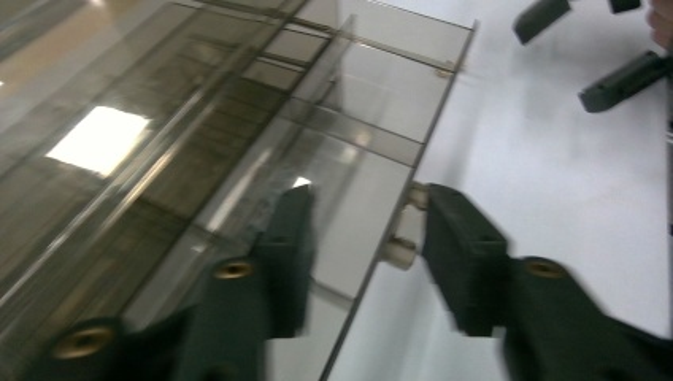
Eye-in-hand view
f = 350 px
<question>From this vantage point, how far off is the spot at pixel (637, 18) (centimeters)? Number only.</question>
<answer>32.2</answer>
<question>From this vantage point, how far off is the spot at pixel (564, 175) (centimeters)? Number only.</question>
<answer>23.5</answer>
<question>From this vantage point, how far off is the spot at pixel (557, 159) (centimeters)? Number only.</question>
<answer>24.2</answer>
<question>From this vantage point, how far off is the spot at pixel (448, 267) (centimeters)? Number only.</question>
<answer>8.4</answer>
<question>From this vantage point, how far off is the spot at pixel (645, 246) (centimeters)? Number only.</question>
<answer>20.7</answer>
<question>From this vantage point, how far off is the spot at pixel (623, 99) (centimeters)? Number only.</question>
<answer>21.4</answer>
